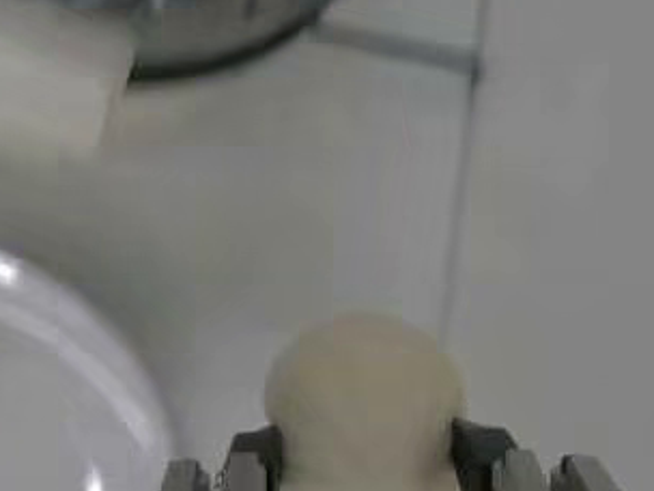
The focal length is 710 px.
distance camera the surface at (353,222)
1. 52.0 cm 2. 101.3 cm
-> 1
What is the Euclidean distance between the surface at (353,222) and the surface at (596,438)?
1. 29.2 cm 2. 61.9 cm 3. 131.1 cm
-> 1
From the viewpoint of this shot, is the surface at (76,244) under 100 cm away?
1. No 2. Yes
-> 2
